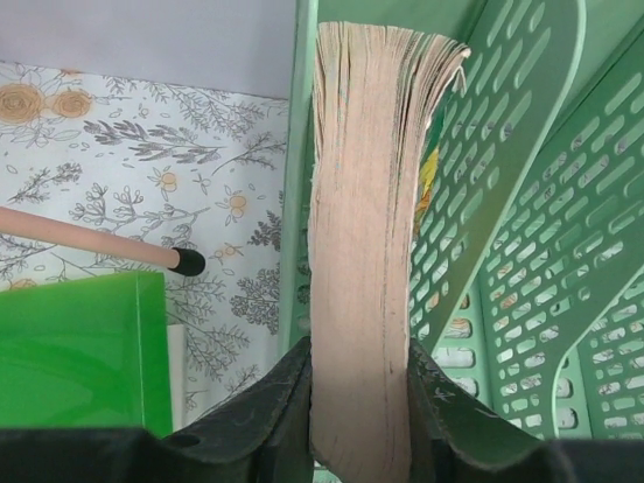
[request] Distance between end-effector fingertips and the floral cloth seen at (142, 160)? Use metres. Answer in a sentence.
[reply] Distance from the claw tips to the floral cloth seen at (142, 160) is estimated at 0.332 m.
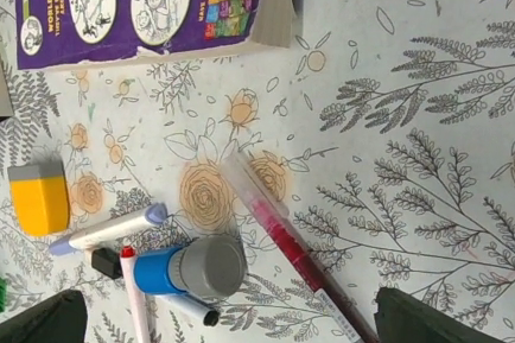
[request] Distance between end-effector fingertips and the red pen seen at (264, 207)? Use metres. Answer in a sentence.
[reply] Distance from the claw tips to the red pen seen at (264, 207) is estimated at 0.119 m.
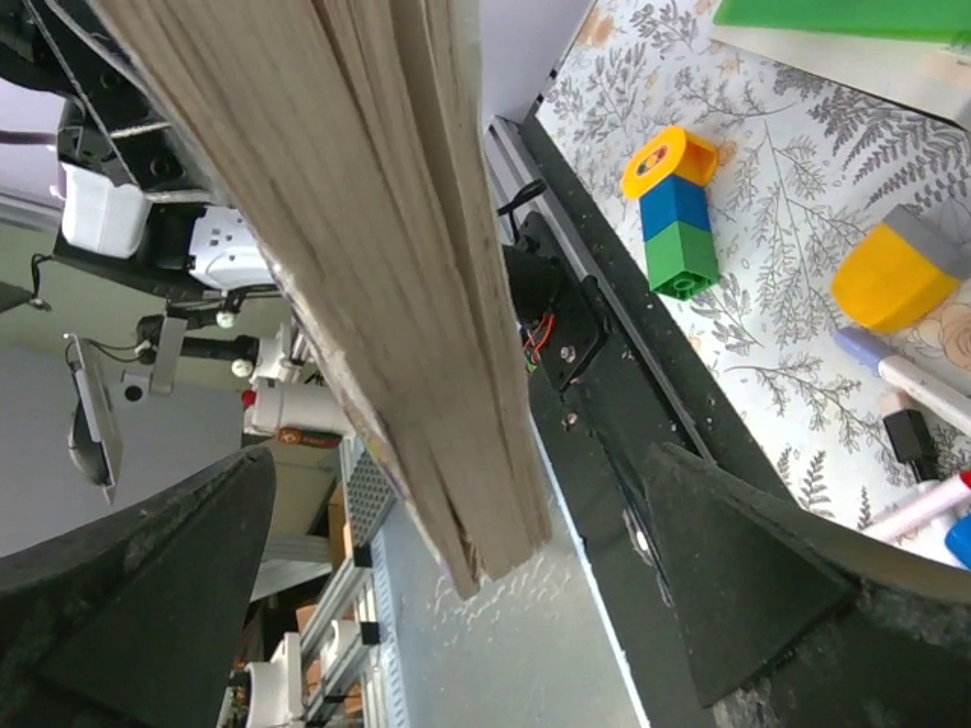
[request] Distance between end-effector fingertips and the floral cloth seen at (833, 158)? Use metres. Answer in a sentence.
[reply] Distance from the claw tips to the floral cloth is estimated at 0.338 m.
